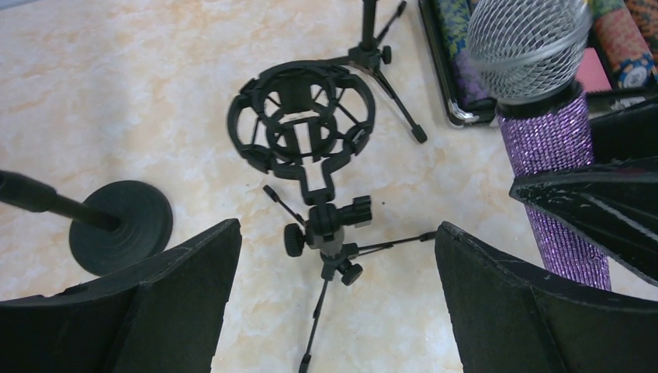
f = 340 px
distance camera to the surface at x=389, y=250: 0.36 meters
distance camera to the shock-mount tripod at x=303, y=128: 0.21 meters
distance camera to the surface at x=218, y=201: 0.38 meters
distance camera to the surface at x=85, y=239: 0.35 meters
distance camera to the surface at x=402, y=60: 0.44 meters
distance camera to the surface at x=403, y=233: 0.37 meters
